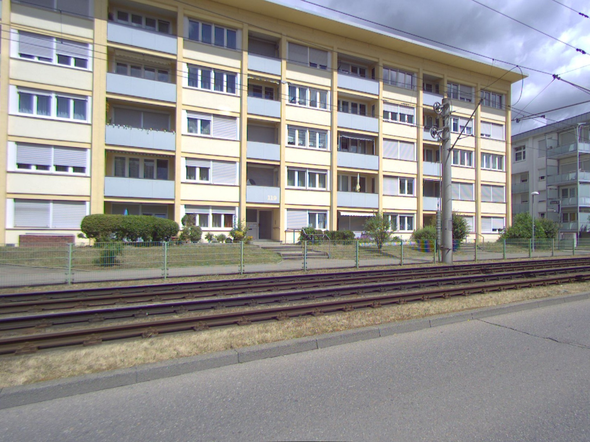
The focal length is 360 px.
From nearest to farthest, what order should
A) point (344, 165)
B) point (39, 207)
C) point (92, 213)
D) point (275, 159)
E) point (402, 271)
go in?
point (402, 271) → point (92, 213) → point (39, 207) → point (275, 159) → point (344, 165)

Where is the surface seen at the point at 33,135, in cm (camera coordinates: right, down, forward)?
(-1276, -401, 1837)

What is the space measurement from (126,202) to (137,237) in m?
2.61

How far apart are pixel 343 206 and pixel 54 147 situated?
1675 cm

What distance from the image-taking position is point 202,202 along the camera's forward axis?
21.5 metres

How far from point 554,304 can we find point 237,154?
1843cm

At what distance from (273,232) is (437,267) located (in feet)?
37.4

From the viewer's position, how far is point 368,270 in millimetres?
13427

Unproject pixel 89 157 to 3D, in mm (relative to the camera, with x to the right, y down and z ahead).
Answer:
(-10472, -3096, 19054)

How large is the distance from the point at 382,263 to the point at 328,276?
218 inches

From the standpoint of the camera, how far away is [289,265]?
46.9 feet

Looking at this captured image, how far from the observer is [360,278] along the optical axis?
11.3m

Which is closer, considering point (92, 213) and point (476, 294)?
point (476, 294)

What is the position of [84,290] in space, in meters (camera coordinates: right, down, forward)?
(-5.20, 1.66, 9.22)

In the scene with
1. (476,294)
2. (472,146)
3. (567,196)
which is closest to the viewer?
(476,294)

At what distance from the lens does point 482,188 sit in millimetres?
30470

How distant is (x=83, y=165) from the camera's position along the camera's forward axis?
1923 centimetres

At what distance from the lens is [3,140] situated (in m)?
17.7

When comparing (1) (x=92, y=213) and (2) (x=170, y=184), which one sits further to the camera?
(2) (x=170, y=184)

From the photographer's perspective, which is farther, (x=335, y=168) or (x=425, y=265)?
(x=335, y=168)

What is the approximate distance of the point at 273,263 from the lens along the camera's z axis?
1471 centimetres

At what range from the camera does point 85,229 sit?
17054 mm

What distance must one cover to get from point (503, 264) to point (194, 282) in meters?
12.6
